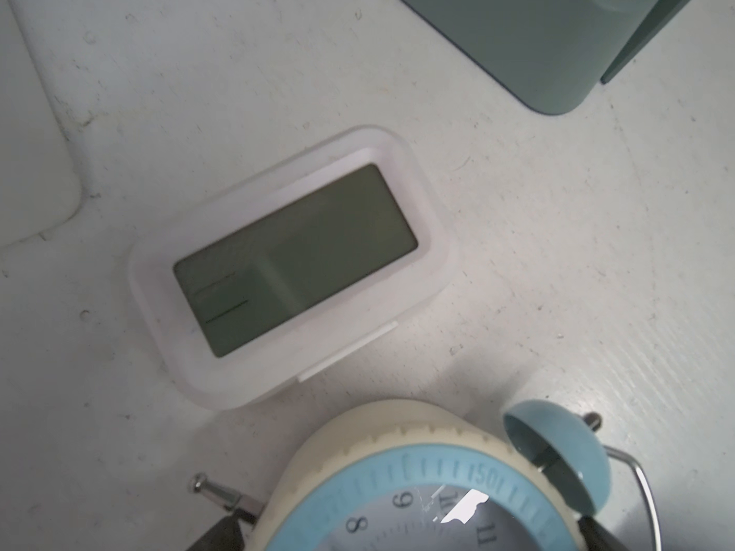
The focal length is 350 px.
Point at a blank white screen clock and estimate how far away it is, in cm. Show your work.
Position in the image: (295, 264)
Edges: (155, 339), (435, 199)
Apparent size = sqrt((435 - 155)**2 + (339 - 199)**2) = 313 px
Real size ~ 10.5 cm
Depth = focal length * real size / apparent size = 350 * 10.5 / 313 = 11.7 cm
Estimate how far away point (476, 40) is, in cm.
14.0
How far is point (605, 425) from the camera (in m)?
0.135
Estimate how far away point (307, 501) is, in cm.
7.1
